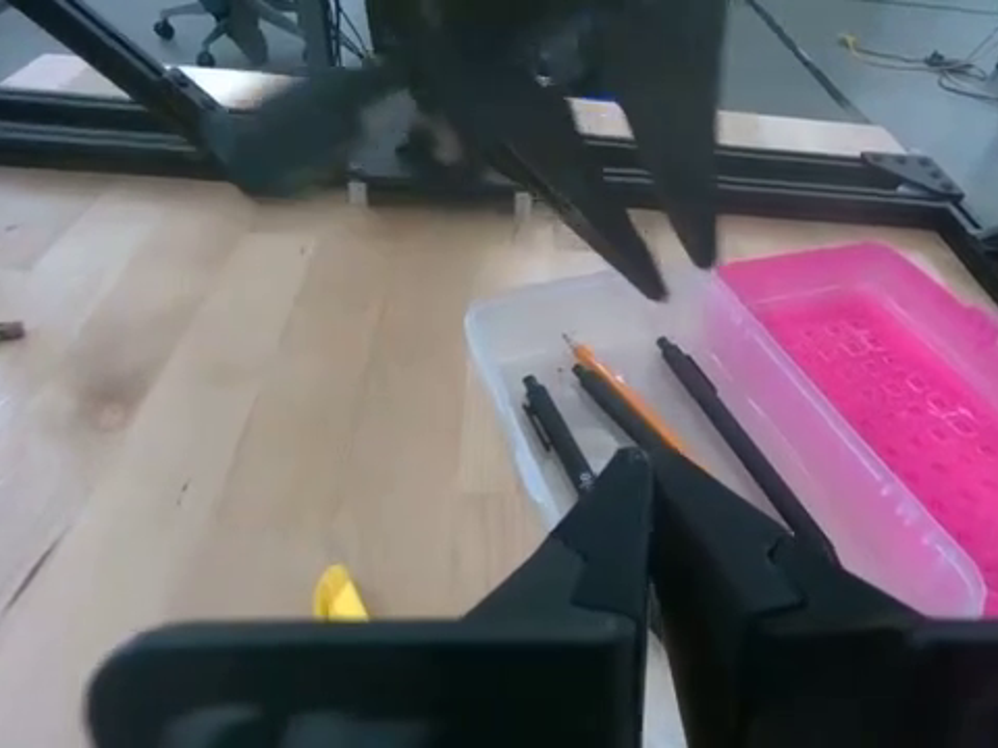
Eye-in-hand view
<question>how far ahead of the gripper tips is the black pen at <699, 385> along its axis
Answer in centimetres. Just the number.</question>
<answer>21.4</answer>
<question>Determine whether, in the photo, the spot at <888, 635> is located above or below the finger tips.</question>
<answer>below</answer>
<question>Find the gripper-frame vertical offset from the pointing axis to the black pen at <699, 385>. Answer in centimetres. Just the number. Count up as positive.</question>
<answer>-6.9</answer>
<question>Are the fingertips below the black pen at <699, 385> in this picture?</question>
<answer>yes</answer>
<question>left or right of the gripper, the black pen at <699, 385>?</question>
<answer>right</answer>
